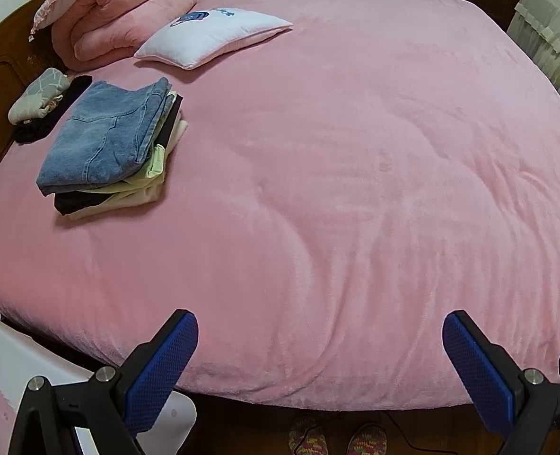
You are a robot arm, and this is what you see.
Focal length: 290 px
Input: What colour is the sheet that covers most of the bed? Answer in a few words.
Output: Light pink.
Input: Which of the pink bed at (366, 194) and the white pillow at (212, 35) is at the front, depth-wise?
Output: The pink bed
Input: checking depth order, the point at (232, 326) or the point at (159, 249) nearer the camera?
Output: The point at (232, 326)
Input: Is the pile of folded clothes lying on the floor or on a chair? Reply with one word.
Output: Neither
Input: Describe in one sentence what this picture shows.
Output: A bed seen from above has a stack of folded clothes and a pillow on it, with two gripper fingers in the lower part of the view.
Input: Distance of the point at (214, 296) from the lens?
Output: 41.7cm
